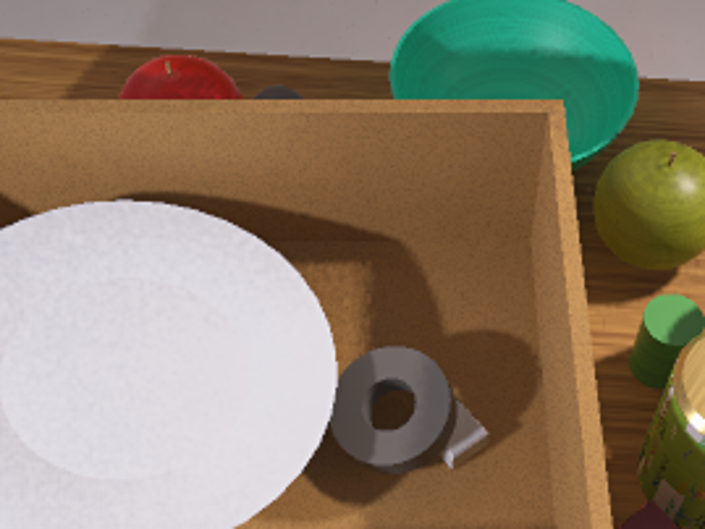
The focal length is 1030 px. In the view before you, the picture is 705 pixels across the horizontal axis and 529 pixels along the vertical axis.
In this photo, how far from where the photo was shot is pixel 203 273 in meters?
0.618

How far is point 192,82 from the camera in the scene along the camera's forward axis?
0.684 meters

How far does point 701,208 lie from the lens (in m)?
0.616

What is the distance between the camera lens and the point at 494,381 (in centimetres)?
62.4

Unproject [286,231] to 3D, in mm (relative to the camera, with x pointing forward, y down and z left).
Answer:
(689, -20, 41)

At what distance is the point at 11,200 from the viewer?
26.50 inches

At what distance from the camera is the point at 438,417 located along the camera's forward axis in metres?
0.570

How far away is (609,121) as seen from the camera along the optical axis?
71.2 cm

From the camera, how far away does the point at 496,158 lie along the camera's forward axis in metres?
0.626

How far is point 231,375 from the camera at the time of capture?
0.583 metres
